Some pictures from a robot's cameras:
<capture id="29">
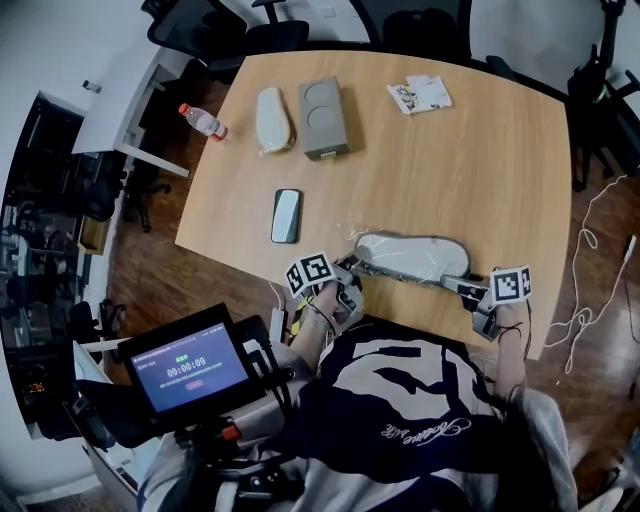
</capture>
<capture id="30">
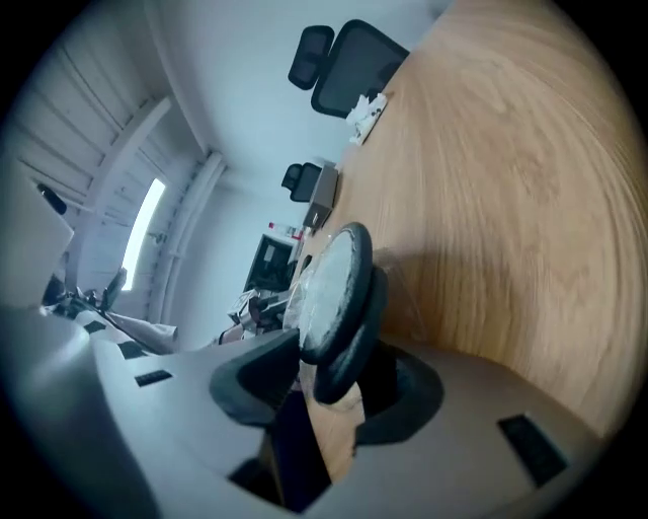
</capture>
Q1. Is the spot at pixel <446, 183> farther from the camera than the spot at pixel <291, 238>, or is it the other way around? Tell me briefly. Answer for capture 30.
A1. The spot at pixel <291, 238>, I'd say.

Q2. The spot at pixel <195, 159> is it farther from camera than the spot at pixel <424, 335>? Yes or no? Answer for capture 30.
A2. Yes

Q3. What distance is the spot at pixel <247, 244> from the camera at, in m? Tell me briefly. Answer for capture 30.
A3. About 2.78 metres from the camera.

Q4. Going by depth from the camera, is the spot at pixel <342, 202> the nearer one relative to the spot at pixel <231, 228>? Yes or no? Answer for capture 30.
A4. Yes

